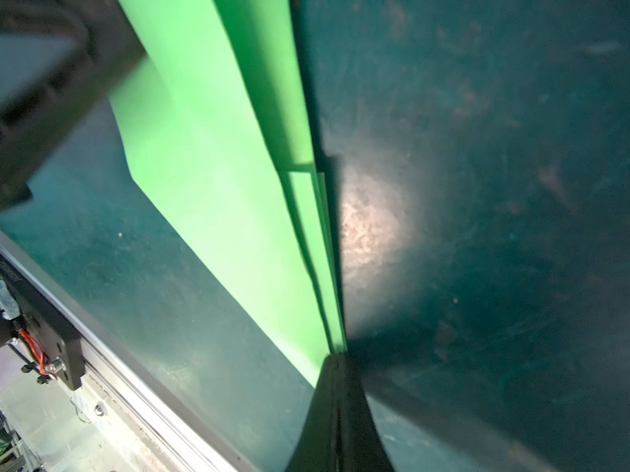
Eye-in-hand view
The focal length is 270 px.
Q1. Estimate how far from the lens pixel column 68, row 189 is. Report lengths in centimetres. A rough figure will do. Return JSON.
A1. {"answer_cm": 16}

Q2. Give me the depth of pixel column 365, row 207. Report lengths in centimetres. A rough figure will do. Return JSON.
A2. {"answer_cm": 8}

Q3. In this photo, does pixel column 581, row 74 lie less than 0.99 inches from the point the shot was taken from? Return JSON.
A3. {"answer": false}

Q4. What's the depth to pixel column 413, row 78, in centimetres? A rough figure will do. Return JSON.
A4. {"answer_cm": 6}

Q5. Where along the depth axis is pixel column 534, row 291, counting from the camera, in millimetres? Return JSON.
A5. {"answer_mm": 61}

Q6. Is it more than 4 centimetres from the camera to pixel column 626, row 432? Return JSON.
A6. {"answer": true}

